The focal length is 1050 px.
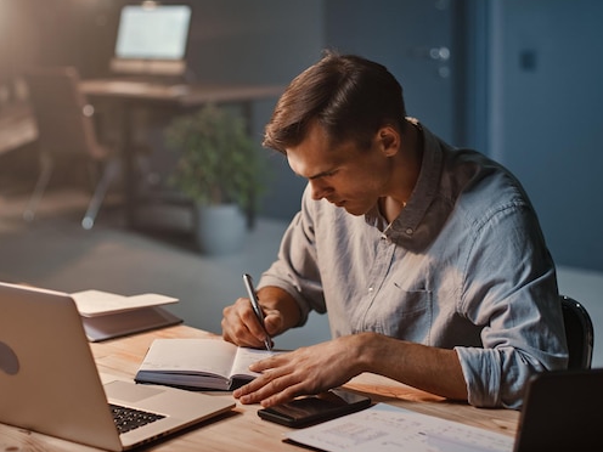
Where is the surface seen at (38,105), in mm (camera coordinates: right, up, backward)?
(-1691, 777, -6749)

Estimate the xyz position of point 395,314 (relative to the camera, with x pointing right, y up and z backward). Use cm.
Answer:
(18, -17, -202)

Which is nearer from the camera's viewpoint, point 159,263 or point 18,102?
point 159,263

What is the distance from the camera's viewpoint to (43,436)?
158cm

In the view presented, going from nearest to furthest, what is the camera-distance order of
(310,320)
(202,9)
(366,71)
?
(366,71) → (310,320) → (202,9)

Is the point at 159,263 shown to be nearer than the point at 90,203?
Yes

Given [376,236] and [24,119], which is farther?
[24,119]

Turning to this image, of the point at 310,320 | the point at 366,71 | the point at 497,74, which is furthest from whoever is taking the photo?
the point at 497,74

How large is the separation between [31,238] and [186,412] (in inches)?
205

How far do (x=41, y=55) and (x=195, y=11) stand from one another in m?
1.57

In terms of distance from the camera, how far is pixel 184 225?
701cm

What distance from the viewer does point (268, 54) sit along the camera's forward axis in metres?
7.16

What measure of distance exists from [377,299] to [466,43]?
4.26 meters

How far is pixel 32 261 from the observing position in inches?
235

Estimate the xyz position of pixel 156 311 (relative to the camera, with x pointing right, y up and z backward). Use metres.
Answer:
(-0.31, -0.18, -2.27)

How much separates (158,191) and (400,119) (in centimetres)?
620

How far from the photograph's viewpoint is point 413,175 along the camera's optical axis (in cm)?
200

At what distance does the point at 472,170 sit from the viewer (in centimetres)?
199

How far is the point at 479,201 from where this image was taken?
1913mm

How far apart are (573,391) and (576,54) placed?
4317 mm

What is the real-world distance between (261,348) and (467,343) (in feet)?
1.27

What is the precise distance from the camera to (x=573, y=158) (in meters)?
5.46

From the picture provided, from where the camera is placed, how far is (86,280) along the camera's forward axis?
554cm
